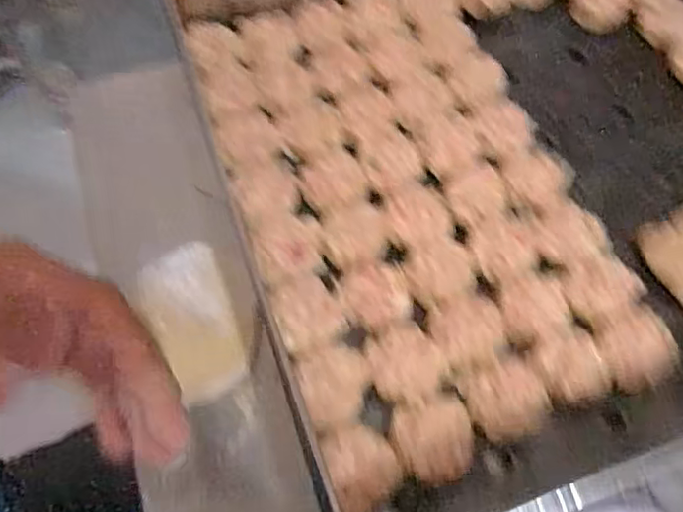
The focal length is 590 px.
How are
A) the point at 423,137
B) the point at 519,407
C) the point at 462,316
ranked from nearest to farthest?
the point at 519,407, the point at 462,316, the point at 423,137

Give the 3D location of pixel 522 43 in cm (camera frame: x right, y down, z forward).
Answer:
(14.9, -17.4, 47.4)

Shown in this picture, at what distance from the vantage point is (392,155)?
0.409m

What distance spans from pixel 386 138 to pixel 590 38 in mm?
208

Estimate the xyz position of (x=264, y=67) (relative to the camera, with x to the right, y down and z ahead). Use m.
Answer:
(-0.056, -0.137, 0.438)

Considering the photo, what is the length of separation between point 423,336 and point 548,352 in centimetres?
7.2

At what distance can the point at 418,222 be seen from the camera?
380 mm

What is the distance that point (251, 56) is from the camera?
44.2cm

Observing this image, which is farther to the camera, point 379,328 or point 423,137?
point 423,137

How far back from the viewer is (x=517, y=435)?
0.308 metres

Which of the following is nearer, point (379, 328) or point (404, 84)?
point (379, 328)

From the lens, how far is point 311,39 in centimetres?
45.2

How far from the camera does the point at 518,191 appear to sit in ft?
1.287

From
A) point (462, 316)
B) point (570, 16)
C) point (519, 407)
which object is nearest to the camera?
point (519, 407)

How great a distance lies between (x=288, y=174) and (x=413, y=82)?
0.403ft

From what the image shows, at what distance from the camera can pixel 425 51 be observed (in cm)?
44.5

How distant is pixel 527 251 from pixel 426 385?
0.112 meters

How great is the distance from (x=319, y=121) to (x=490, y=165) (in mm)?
124

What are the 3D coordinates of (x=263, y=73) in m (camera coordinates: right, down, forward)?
(-0.056, -0.132, 0.436)

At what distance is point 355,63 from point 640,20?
239 mm

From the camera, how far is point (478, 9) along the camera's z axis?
18.80 inches

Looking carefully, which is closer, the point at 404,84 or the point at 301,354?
the point at 301,354

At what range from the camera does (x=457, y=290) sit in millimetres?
358
